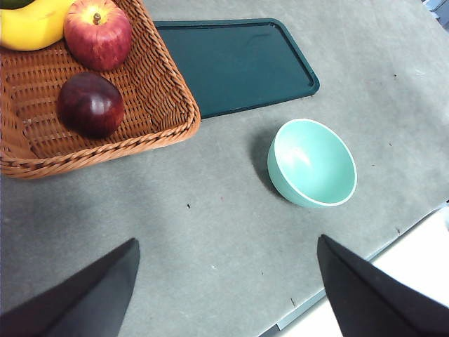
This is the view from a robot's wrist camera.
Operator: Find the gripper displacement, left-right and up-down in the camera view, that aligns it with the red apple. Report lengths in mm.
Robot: Correction is 136 mm left and 86 mm up.
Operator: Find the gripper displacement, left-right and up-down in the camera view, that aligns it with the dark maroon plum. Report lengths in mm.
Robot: Correction is 130 mm left and 23 mm up.
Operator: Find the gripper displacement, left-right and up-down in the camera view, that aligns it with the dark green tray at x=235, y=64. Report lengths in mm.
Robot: Correction is 7 mm right and 49 mm up.
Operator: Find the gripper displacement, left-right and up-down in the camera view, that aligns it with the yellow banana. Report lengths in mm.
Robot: Correction is 199 mm left and 95 mm up.
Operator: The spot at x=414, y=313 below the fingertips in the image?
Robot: Yes.
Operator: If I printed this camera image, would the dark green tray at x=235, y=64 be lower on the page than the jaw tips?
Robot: No.
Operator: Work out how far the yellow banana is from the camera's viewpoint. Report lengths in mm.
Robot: Its depth is about 319 mm.
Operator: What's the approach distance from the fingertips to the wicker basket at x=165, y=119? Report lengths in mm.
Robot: I'd say 258 mm.
